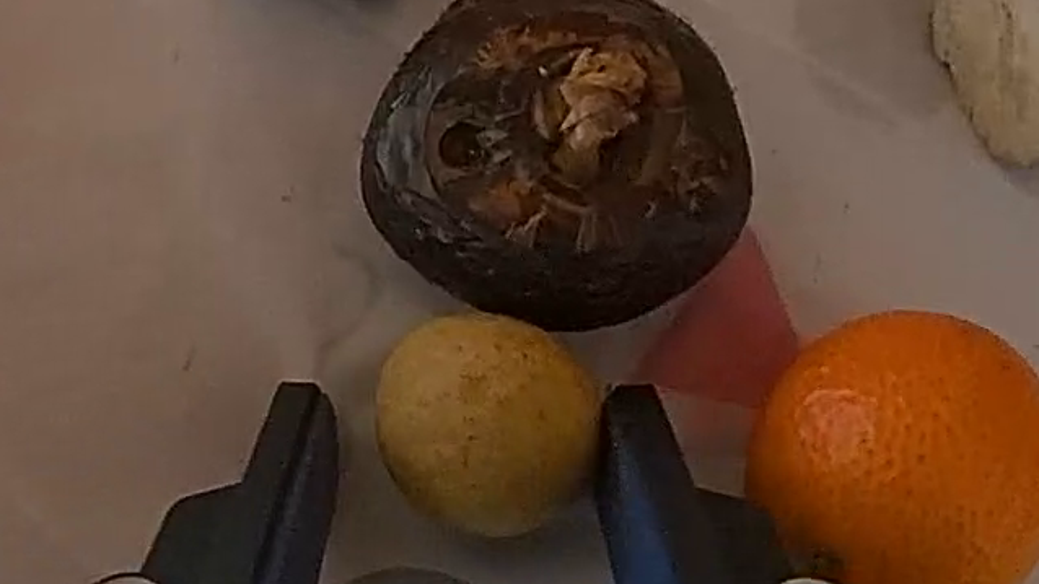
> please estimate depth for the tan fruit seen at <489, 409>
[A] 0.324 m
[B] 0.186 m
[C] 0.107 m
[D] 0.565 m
C
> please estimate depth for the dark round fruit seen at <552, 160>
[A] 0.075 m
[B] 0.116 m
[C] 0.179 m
B
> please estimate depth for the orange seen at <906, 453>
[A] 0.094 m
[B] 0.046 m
A
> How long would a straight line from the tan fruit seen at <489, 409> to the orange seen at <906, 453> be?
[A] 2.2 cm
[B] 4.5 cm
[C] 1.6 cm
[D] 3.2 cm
B
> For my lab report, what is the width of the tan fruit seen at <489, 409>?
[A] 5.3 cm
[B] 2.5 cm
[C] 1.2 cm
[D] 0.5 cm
B
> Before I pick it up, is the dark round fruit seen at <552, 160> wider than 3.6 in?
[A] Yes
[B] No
B
